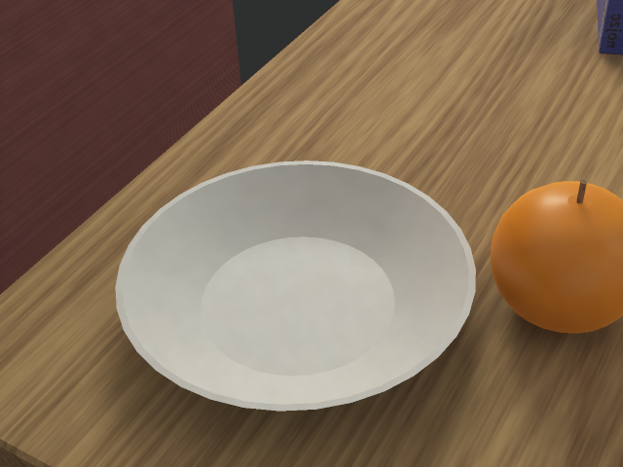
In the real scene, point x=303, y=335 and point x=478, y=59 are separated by 253 millimeters, point to point.
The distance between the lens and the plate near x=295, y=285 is 412 millimeters.
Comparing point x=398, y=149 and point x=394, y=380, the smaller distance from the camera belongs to point x=394, y=380.
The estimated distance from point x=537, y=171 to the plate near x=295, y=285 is 151 millimeters.
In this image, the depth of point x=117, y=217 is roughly 460 millimeters.
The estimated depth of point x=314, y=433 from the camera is 355 millimeters.
